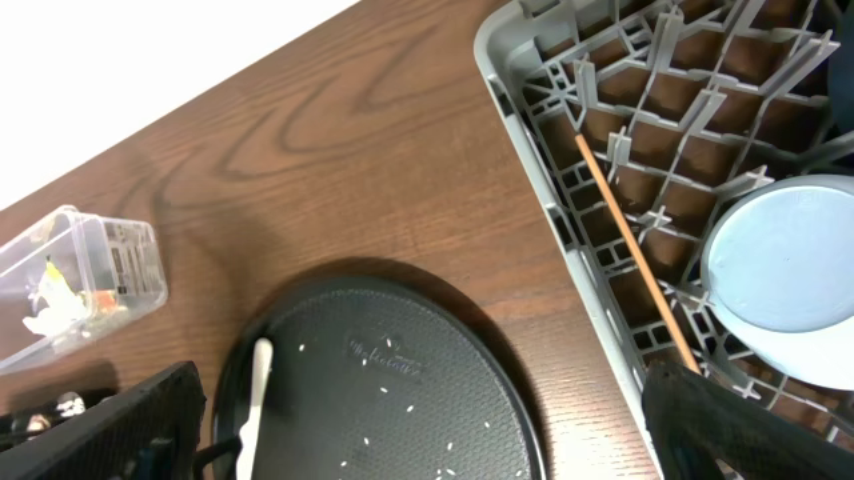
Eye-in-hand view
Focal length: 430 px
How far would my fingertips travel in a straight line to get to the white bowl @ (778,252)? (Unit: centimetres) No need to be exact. 24 cm
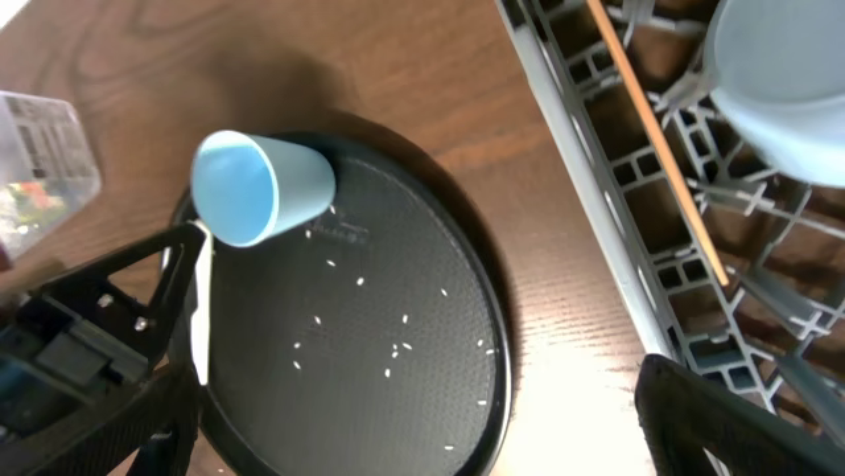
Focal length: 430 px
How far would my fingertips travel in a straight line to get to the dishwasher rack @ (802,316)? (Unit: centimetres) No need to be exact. 17 cm
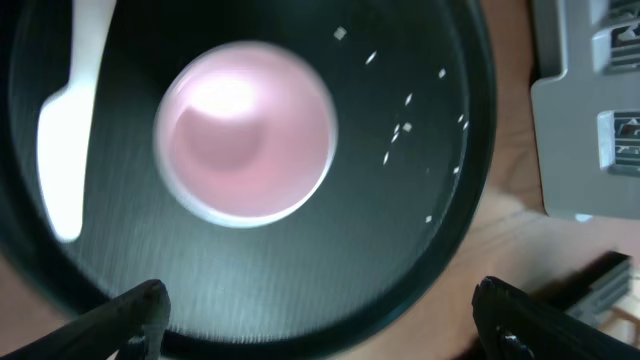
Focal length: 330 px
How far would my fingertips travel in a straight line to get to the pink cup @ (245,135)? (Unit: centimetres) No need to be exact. 14 cm
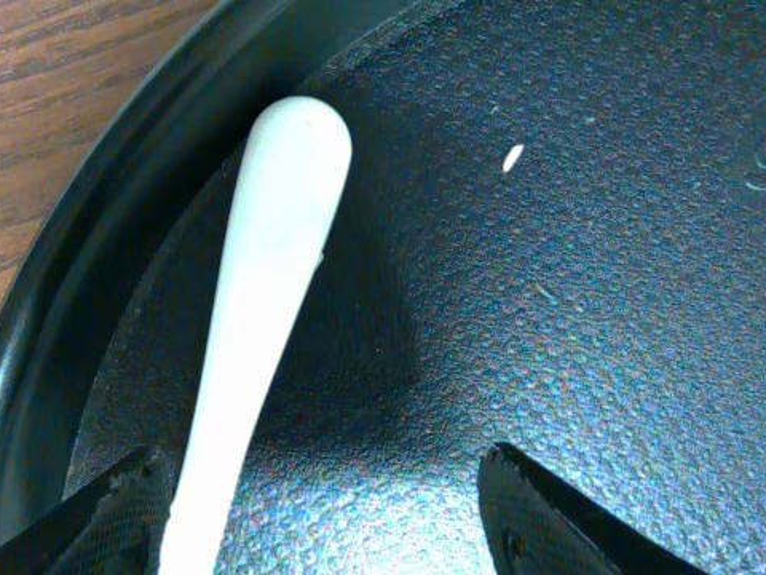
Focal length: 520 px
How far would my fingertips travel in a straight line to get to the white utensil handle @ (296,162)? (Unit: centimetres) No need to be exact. 6 cm
